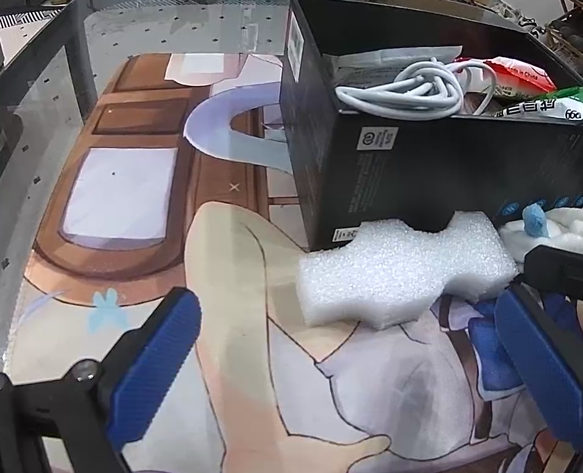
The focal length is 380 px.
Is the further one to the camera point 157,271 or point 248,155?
point 248,155

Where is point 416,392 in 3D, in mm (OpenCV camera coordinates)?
(45, 62, 130)

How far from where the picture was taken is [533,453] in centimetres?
11.0

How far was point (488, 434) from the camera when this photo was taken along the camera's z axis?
0.386 ft

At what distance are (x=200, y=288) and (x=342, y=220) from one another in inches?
2.55

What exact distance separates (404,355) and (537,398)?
6.8 centimetres

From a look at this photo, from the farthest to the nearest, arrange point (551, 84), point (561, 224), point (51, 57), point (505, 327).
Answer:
point (51, 57), point (551, 84), point (561, 224), point (505, 327)

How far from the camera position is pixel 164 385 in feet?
0.30

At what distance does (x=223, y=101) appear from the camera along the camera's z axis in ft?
0.76

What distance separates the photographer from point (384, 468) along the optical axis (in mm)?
112

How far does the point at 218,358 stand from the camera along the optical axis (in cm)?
13.5

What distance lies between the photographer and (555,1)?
141.4 cm

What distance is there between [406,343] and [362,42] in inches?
6.67

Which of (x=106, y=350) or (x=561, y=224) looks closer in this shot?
(x=106, y=350)

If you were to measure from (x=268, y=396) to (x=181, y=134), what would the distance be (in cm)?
15.2

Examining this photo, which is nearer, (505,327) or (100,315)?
(505,327)

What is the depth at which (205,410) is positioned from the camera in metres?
0.12

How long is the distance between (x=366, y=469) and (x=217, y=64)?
10.68 inches

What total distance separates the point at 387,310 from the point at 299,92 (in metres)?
0.10

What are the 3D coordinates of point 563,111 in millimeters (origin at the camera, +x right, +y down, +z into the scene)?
(128, -57, 135)

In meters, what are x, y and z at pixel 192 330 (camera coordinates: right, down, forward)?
(-0.031, 0.029, 0.111)

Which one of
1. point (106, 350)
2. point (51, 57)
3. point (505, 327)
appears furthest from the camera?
point (51, 57)

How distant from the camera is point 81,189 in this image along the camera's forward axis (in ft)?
0.58
